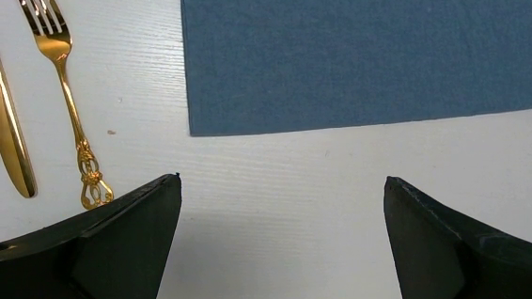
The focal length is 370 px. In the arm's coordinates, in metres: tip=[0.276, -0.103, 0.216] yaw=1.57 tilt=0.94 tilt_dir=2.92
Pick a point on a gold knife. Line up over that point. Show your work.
Gold knife: pixel (22, 174)
Going straight down, the gripper lands at: (226, 165)
Error right in the image ≈ -0.168 m
Error up in the image ≈ -0.006 m
Image right, in the arm's axes = (cos(yaw), sin(yaw)) = (cos(1.57), sin(1.57)) = (0.001, 1.000)
Image up, in the arm's axes = (-sin(yaw), cos(yaw)) = (-1.000, 0.001)
Move = error right × image right + error up × image up = -0.168 × (0.001, 1.000) + (-0.006) × (-1.000, 0.001) = (0.006, -0.168) m
Goal = tip + move = (0.276, -0.103) + (0.006, -0.168) = (0.282, -0.271) m
Length of the move = √(0.006² + (-0.168)²) = 0.168 m
Lined up before the move (within 0.02 m)? 0.168 ≥ 0.02, so no
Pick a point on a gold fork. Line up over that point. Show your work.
Gold fork: pixel (44, 17)
Going straight down, the gripper lands at: (226, 165)
Error right in the image ≈ -0.152 m
Error up in the image ≈ 0.124 m
Image right, in the arm's axes = (cos(yaw), sin(yaw)) = (cos(1.57), sin(1.57)) = (0.001, 1.000)
Image up, in the arm's axes = (-sin(yaw), cos(yaw)) = (-1.000, 0.001)
Move = error right × image right + error up × image up = -0.152 × (0.001, 1.000) + 0.124 × (-1.000, 0.001) = (-0.124, -0.152) m
Goal = tip + move = (0.276, -0.103) + (-0.124, -0.152) = (0.152, -0.255) m
Length of the move = √((-0.124)² + (-0.152)²) = 0.196 m
Lined up before the move (within 0.02 m)? 0.196 ≥ 0.02, so no
